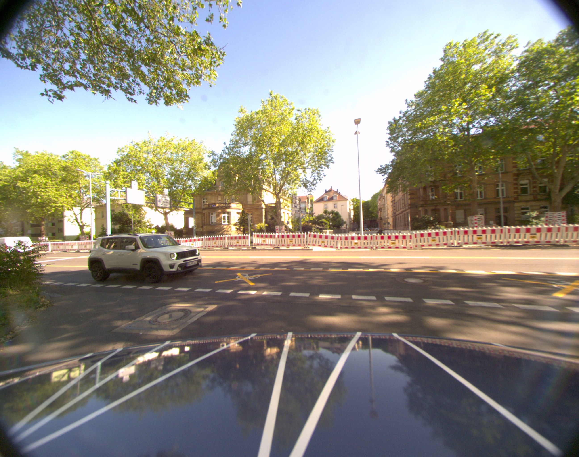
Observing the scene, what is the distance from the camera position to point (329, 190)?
73.7 m

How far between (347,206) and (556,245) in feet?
195

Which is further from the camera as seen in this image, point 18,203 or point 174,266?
point 18,203

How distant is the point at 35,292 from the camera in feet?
17.9

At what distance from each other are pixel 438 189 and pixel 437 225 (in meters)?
5.49

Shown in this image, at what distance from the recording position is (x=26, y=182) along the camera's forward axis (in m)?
37.7

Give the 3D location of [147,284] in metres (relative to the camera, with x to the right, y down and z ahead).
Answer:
(-4.64, 1.73, 6.58)

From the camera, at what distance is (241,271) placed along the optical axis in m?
8.52

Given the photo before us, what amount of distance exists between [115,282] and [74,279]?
102 inches

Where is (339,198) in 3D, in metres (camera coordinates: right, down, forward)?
(16.71, -11.31, 70.08)

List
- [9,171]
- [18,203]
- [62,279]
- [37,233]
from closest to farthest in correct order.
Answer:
1. [62,279]
2. [9,171]
3. [18,203]
4. [37,233]

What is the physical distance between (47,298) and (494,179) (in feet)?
128

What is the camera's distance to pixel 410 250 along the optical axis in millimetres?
12173

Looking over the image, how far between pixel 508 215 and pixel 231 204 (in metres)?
44.2

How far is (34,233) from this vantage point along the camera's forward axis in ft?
199

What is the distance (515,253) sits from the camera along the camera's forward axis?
10.3m

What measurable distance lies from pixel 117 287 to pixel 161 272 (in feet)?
6.44

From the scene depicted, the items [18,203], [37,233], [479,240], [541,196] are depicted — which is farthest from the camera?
[37,233]

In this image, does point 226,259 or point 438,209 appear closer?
point 226,259

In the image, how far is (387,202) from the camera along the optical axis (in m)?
61.1

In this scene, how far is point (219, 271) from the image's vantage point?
8857 millimetres

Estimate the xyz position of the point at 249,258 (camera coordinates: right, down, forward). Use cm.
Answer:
(-245, 164, 1220)

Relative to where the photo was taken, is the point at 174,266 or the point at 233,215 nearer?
the point at 174,266
